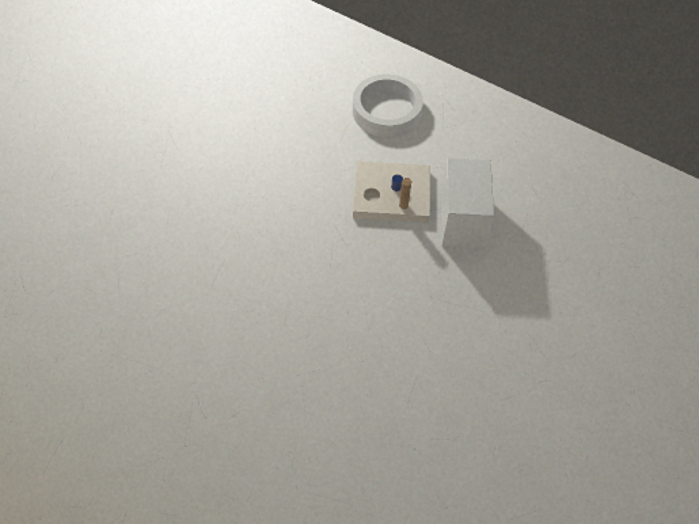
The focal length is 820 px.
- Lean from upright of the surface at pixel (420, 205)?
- about 90°
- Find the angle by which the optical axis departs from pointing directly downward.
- about 33°
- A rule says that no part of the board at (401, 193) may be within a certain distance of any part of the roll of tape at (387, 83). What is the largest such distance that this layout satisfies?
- about 5.6 centimetres
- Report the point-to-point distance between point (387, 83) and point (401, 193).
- about 21.6 centimetres
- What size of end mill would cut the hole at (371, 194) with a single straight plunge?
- about 2.2 centimetres
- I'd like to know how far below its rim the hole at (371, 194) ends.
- about 0.9 centimetres
